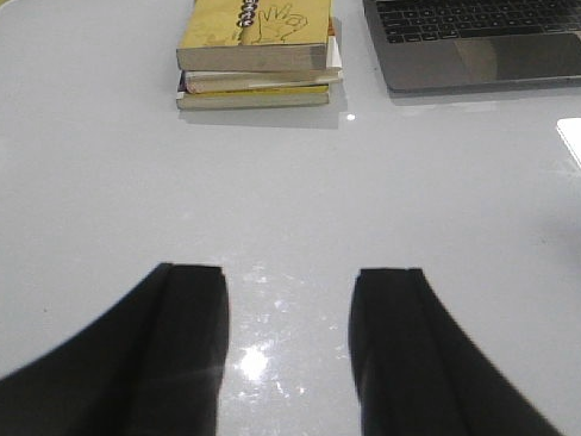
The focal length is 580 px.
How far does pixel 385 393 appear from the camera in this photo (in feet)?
0.270

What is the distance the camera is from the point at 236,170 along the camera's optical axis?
0.518m

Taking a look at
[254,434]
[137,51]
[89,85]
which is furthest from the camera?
[137,51]

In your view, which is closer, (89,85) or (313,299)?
(313,299)

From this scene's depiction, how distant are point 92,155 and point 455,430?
1.688 ft

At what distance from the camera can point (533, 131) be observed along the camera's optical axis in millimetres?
538

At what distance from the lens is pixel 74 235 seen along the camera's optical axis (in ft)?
1.546

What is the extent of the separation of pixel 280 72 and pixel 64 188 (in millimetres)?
226

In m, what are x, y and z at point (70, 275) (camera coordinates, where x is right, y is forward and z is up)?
(-0.164, 0.444, -0.043)

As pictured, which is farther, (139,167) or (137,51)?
(137,51)

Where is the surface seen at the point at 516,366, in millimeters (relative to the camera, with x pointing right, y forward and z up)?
(142, 379, -93)

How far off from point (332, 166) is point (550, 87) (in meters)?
0.251

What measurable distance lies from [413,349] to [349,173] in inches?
16.70

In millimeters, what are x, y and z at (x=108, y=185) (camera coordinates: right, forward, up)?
(-159, 511, 29)

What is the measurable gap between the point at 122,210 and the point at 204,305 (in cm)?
40.9

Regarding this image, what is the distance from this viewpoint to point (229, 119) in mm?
572

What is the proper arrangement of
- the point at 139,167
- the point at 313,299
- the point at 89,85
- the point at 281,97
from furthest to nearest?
the point at 89,85, the point at 281,97, the point at 139,167, the point at 313,299

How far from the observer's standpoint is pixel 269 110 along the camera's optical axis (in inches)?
22.82

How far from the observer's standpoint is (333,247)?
452 mm

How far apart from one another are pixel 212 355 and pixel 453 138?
0.483 metres

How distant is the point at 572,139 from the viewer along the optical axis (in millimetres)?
528

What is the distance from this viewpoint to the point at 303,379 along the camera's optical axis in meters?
0.378

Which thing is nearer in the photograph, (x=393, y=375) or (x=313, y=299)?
(x=393, y=375)
